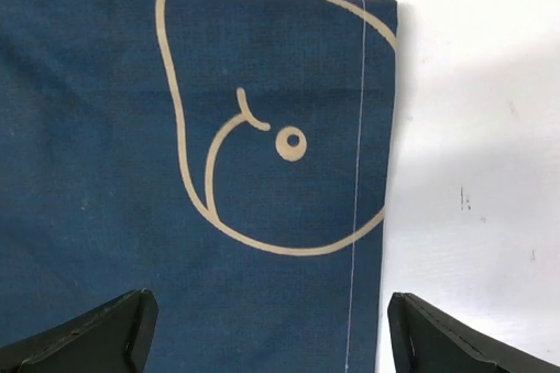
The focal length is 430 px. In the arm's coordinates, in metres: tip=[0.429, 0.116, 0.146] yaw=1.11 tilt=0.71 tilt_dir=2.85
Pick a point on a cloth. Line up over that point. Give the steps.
Cloth: pixel (178, 142)
Where the gripper would land: (308, 243)
Offset right in the image ≈ -0.081 m
Offset up in the image ≈ 0.062 m
Image right, in the arm's axes = (cos(yaw), sin(yaw)) = (cos(1.11), sin(1.11)) = (0.445, 0.896)
Image up, in the arm's axes = (-sin(yaw), cos(yaw)) = (-0.896, 0.445)
Move = offset right · image right + offset up · image up = -0.081 · (0.445, 0.896) + 0.062 · (-0.896, 0.445) = (-0.092, -0.045) m
Goal = tip + move = (0.429, 0.116) + (-0.092, -0.045) = (0.337, 0.071) m
Distance to move = √((-0.092)² + (-0.045)²) = 0.102 m
Lined up before the move (within 0.02 m)? 0.102 ≥ 0.02, so no
